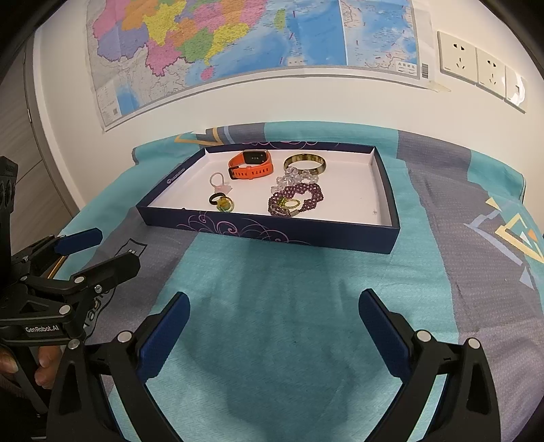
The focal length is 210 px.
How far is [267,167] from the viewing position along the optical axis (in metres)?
0.278

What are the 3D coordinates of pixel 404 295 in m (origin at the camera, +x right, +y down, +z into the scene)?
(0.101, 0.047, 0.133)

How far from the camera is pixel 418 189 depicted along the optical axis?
22.6 centimetres

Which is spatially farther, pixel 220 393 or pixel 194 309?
pixel 194 309

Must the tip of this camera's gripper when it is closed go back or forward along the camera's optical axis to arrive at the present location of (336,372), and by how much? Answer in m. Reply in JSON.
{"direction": "back", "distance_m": 0.024}

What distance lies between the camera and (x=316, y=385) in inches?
3.98

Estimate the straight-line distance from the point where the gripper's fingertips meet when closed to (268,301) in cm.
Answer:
2.6

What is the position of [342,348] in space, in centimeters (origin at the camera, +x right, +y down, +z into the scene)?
(4.5, 7.4, 11.6)

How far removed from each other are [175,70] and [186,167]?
0.891 feet

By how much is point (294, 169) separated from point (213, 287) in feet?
0.580

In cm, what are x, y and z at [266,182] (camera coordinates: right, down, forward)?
(-0.9, -7.1, 27.2)

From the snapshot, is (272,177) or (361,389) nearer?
(361,389)

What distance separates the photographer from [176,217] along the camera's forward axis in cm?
21.4

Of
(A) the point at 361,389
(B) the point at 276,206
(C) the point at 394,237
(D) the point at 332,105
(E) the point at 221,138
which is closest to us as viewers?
(A) the point at 361,389

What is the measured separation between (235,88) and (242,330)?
1.370ft

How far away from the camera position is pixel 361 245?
6.55 inches

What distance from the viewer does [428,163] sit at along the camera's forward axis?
0.292 m

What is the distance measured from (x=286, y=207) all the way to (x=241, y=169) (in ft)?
0.328

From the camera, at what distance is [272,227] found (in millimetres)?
182

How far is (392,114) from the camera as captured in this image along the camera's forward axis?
11.11 inches

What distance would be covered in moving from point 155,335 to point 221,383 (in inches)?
2.77

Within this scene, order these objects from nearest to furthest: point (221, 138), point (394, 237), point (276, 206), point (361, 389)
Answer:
point (361, 389) < point (394, 237) < point (276, 206) < point (221, 138)

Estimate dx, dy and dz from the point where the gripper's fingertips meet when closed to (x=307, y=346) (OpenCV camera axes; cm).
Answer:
(2.1, 3.6, -0.7)

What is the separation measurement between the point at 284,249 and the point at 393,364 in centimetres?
13.6

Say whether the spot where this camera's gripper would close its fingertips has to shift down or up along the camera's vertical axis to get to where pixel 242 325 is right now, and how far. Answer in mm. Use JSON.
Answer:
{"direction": "down", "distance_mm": 28}

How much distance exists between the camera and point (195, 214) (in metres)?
0.199

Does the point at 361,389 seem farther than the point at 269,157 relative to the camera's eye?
No
